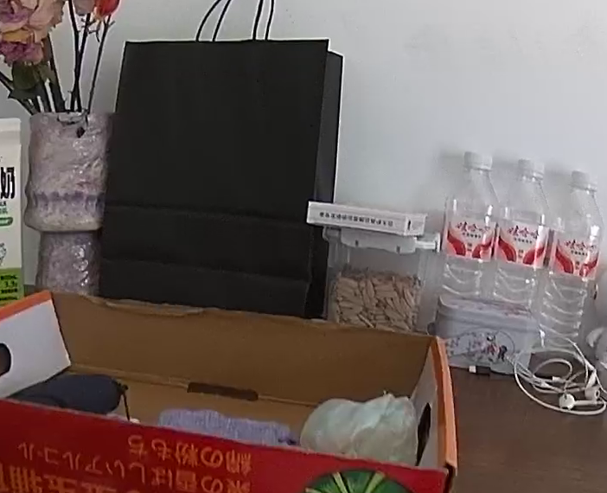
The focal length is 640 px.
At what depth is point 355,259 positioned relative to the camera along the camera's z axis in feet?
2.246

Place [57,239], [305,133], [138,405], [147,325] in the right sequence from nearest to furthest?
[138,405], [147,325], [305,133], [57,239]

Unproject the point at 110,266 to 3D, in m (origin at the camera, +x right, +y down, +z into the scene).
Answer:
(-0.231, 0.018, 0.754)

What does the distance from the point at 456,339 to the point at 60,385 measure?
402 mm

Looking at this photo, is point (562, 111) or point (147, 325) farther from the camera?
point (562, 111)

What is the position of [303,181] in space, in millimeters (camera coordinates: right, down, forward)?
(0, -70, 685)

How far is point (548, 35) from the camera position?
71.9 cm

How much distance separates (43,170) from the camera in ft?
2.432

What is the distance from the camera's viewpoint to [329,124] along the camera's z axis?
2.309ft

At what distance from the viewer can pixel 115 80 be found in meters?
0.839

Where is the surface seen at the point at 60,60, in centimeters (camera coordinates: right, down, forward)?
(-30.9, -25.9, 78.2)

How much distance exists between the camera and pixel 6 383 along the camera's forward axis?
0.440 meters

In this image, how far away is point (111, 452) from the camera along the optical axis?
0.919 feet

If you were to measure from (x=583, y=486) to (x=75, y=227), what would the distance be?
2.046ft

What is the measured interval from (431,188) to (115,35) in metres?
0.469

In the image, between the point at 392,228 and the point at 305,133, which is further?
the point at 305,133

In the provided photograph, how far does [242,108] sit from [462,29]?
0.926 feet

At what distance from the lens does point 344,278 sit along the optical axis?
685 mm

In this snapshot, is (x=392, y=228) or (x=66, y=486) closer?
(x=66, y=486)

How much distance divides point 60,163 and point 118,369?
328 mm

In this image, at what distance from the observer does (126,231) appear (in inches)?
29.30

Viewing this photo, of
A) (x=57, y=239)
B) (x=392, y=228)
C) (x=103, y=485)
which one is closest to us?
(x=103, y=485)

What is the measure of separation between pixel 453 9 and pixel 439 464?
62.2 cm
